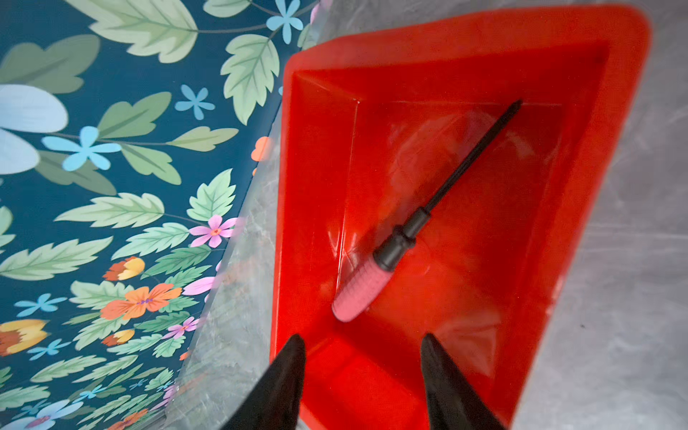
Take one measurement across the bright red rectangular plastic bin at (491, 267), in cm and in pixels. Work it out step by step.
True size ≈ 13.2 cm
Edge pixels: (278, 208), (584, 224)
Apparent size = √((584 - 278)² + (224 - 208)²) = 306 px
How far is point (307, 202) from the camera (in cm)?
15.4
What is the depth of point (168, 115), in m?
0.199
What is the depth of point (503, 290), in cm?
12.7
